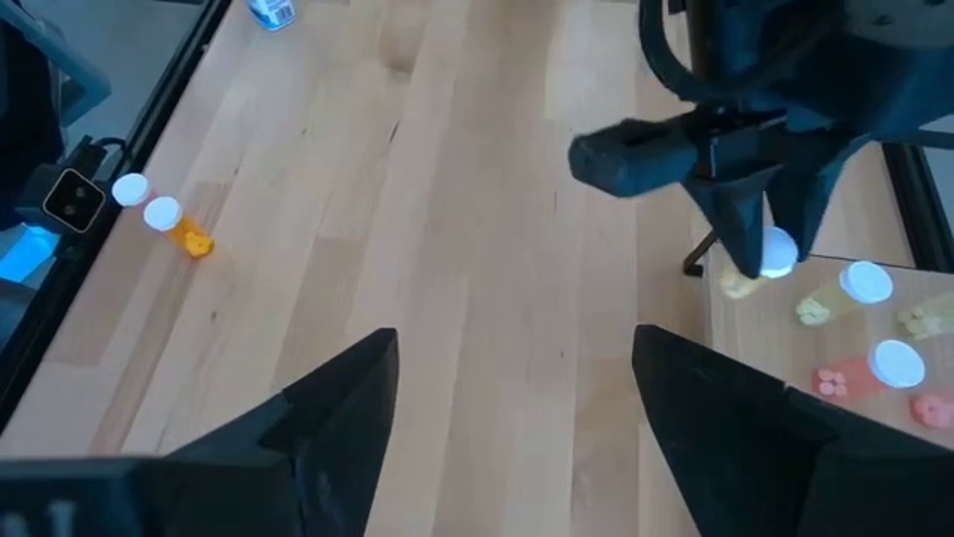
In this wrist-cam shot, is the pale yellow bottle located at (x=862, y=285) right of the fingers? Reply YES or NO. YES
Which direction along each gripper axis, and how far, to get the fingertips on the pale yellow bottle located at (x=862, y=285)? 22.7 centimetres right / 5.8 centimetres down / 17.6 centimetres forward
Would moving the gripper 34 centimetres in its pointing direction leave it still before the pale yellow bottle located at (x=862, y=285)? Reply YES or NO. NO
